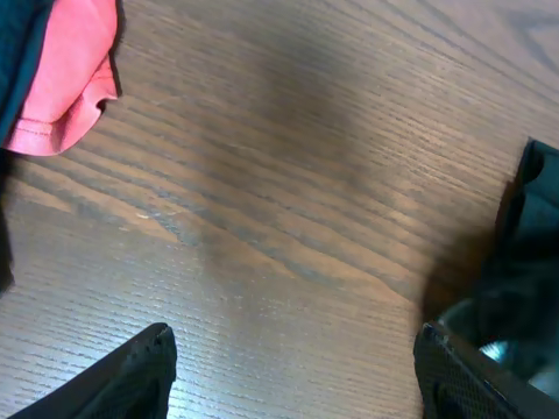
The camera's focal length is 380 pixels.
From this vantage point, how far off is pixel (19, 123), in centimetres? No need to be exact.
About 20 cm

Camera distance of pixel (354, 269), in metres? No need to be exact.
About 0.25 m

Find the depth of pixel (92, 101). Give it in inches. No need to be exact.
About 9 in

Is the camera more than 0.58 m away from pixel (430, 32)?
No

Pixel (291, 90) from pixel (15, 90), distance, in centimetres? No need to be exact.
About 16 cm

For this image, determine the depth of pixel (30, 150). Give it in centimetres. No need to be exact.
About 20 cm

